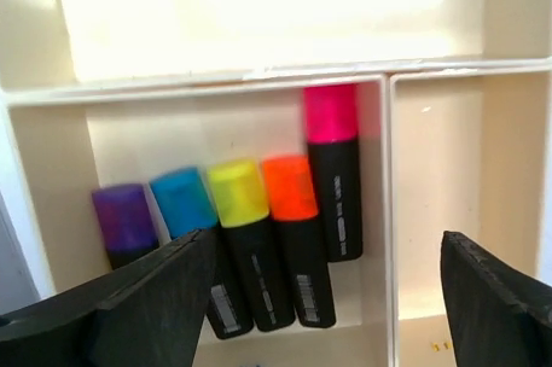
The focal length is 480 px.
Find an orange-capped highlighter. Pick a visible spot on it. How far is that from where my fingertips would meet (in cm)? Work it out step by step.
Where the fingertips would meet: pixel (325, 241), depth ≈ 14.9 cm
Orange-capped highlighter: pixel (288, 174), depth ≈ 25.4 cm
Ahead = object depth - fingertip depth = 25.4 - 14.9 = 10.5 cm
Right of the fingertips ≈ -2.4 cm
Down from the fingertips ≈ -2.4 cm
Total distance = √(ahead² + right² + down²) = √(10.5² + (-2.4)² + (-2.4)²) = 11.0 cm
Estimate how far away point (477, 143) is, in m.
0.28
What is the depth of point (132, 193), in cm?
24.8
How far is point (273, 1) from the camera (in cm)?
24.3
